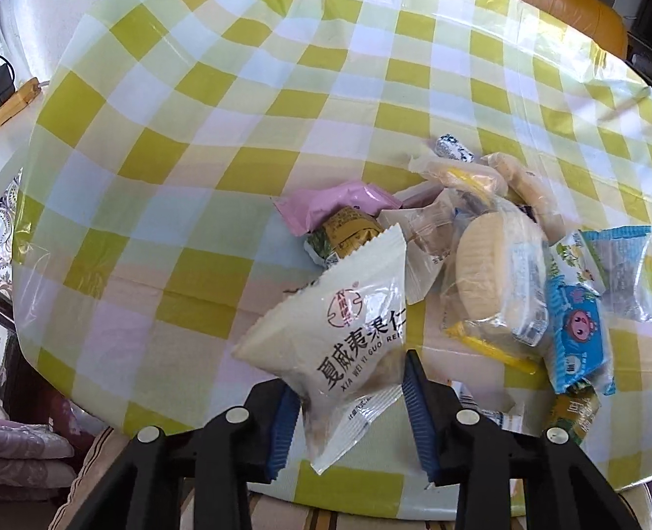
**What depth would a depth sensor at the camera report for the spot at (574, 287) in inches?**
5.5 in

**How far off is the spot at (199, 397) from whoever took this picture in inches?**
5.9 in

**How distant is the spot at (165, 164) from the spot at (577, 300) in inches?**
13.2 in

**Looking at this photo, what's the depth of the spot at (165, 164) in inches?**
9.6 in

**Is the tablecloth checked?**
Yes, it's checked.

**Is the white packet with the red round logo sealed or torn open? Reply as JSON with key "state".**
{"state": "sealed"}

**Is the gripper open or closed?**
Open

